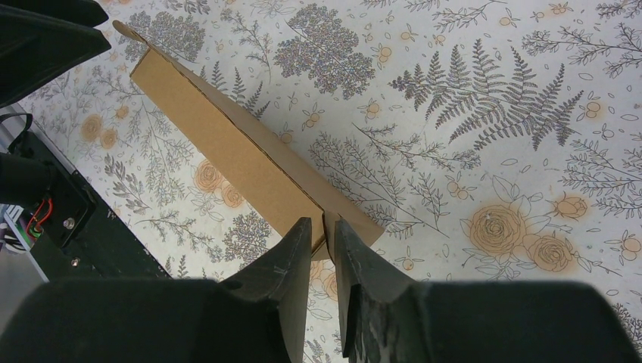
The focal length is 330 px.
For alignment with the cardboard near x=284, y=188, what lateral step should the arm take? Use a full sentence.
Lining my fingers up with the cardboard near x=284, y=188 takes a sideways move of 0.021 meters to the left.

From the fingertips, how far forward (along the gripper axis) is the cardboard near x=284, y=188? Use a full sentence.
For the fingertips to be even with the cardboard near x=284, y=188, the arm must advance 0.034 meters.

